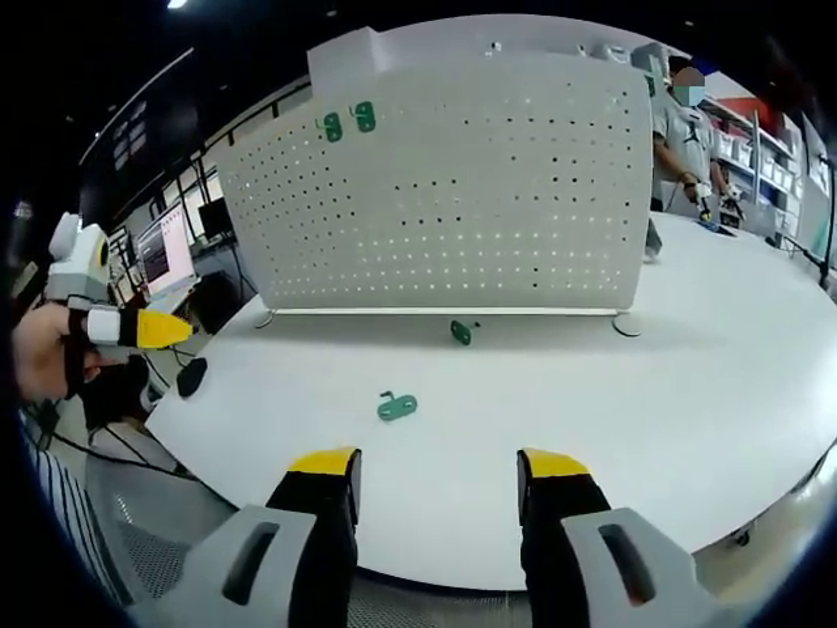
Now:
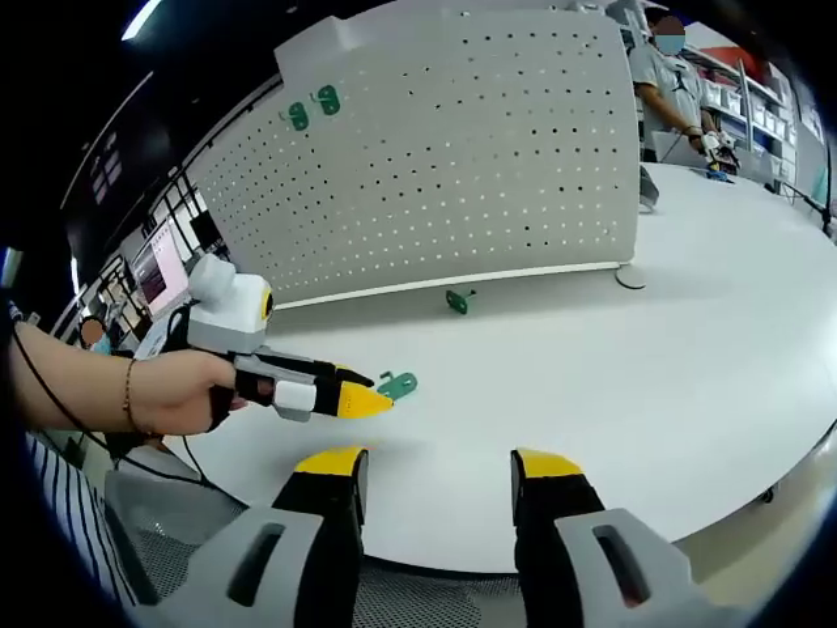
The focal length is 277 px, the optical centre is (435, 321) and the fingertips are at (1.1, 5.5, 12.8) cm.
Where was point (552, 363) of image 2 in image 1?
[548, 399]
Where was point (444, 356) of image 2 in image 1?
[444, 382]
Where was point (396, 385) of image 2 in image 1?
[397, 405]
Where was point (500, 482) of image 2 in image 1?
[493, 499]
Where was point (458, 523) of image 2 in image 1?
[451, 538]
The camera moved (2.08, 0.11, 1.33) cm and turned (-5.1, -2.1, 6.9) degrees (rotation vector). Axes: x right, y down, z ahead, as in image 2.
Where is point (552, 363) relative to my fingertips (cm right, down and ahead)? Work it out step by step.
In image 1: (548, 399)
Lens distortion: too large to triangulate
Depth: about 26.8 cm
Right of the camera: about 12.2 cm
Down from the camera: about 4.4 cm
From the fingertips = (right, down, depth) - fingertips = (12.2, 4.4, 26.8) - (1.1, 5.5, 12.8) = (11.1, -1.1, 14.0) cm
Would closing now pinch that exact spot? no
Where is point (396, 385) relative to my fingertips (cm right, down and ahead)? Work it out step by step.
In image 1: (397, 405)
Lens distortion: small
Without the rotation = (397, 405) rotated by (5.1, 2.1, -6.9) degrees = (417, 382)
Parallax in x = 417 - 396 = 21 px
Pixels from centre = 417 - 435 = -18 px
Depth = (focal length * move right - pixels from centre * move ahead) / parallax = (277 * 2.08 - (-18) * 1.33) / 21 = (576.16 - (-23.94)) / 21 = 600.1 / 21 = 28.6 cm
Right of the camera: about -4.0 cm
Down from the camera: about 6.8 cm
From the fingertips = (right, down, depth) - fingertips = (-4.0, 6.8, 28.6) - (1.1, 5.5, 12.8) = (-5.1, 1.3, 15.8) cm
Would closing now pinch that exact spot? no
